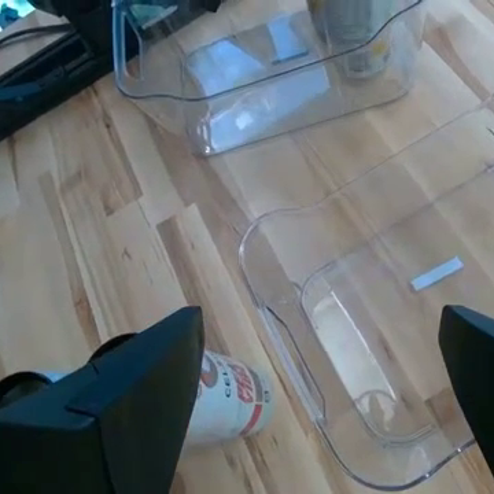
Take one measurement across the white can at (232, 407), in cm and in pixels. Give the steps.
Actual size ≈ 4.9 cm
Opposite edges: (226, 440), (242, 362)
Size in pixels = √((242 − 226)² + (440 − 362)²) = 80 px
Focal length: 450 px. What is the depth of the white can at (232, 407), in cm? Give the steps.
Distance = focal length × actual size ÷ size in pixels = 450 × 4.9 ÷ 80 = 27.6 cm
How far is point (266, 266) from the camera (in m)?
0.384
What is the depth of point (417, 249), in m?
0.356
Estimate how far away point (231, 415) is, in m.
0.262
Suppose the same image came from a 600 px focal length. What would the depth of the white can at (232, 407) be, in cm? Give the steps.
Distance = focal length × actual size ÷ size in pixels = 600 × 4.9 ÷ 80 = 36.8 cm
